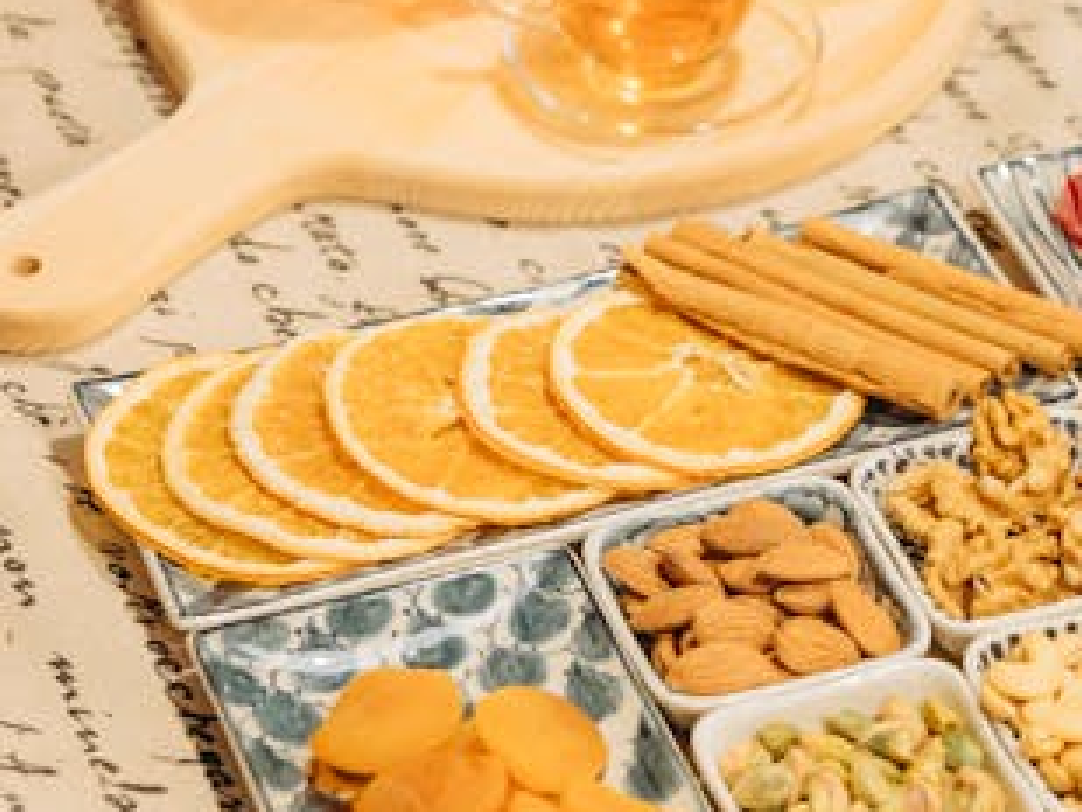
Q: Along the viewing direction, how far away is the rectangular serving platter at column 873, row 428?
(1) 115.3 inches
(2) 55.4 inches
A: (2) 55.4 inches
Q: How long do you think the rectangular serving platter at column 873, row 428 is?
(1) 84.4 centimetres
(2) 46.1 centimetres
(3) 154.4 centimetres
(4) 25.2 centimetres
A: (4) 25.2 centimetres
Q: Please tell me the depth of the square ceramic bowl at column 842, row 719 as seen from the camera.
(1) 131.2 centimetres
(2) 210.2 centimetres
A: (1) 131.2 centimetres
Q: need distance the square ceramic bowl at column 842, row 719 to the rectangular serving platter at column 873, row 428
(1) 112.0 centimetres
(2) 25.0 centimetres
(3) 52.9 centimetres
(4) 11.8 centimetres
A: (4) 11.8 centimetres
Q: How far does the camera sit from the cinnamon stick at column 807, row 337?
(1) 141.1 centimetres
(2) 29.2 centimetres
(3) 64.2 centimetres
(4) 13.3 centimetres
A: (1) 141.1 centimetres
